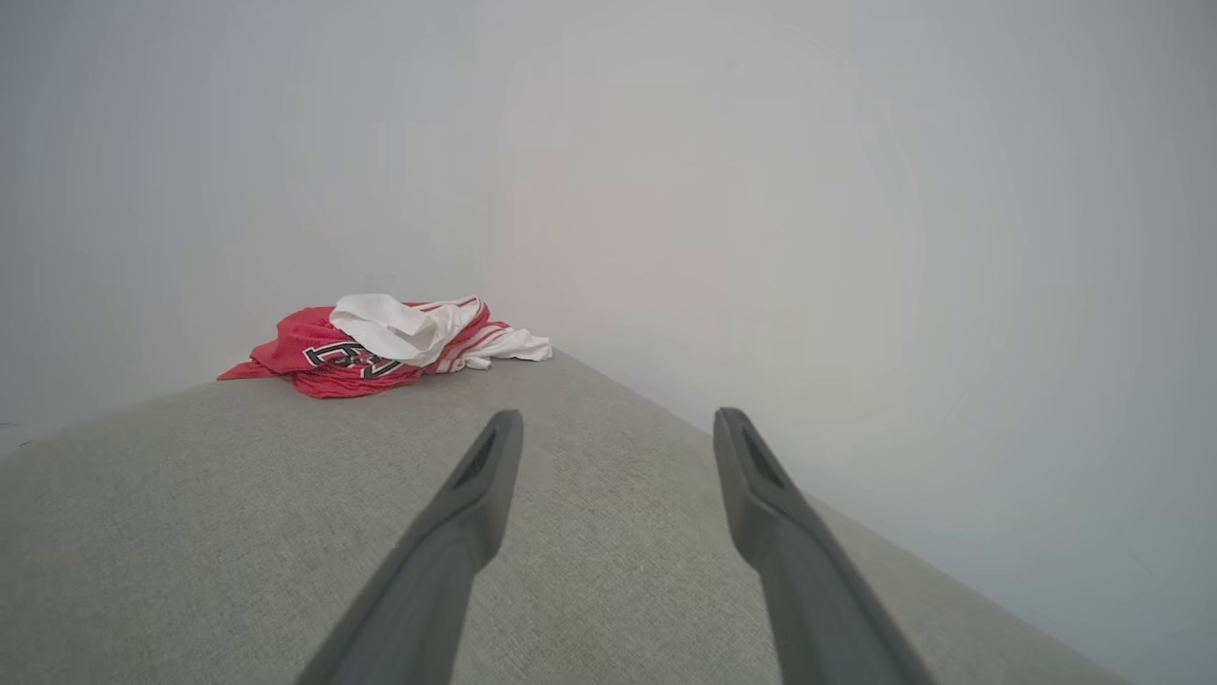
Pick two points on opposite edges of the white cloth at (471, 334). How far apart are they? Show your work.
Actual span ≈ 23.1 cm
Edge pixels: (343, 331), (546, 337)
Span in the image = √((546 − 343)² + (337 − 331)²) = 203 px
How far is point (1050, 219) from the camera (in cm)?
35.4
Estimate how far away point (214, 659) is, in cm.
23.0
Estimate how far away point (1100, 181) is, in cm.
33.1
